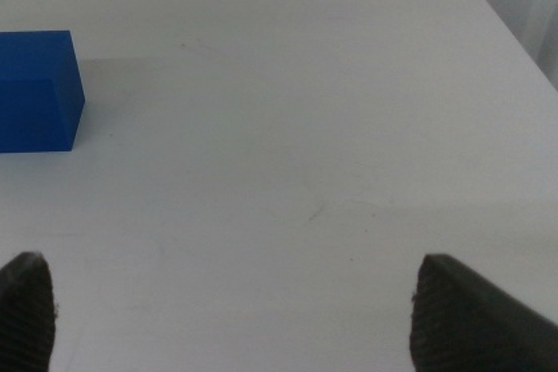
**Question:** From the tips of the fingers, how far is it to the blue cube, in inches? Round it.
**Answer:** 9 in

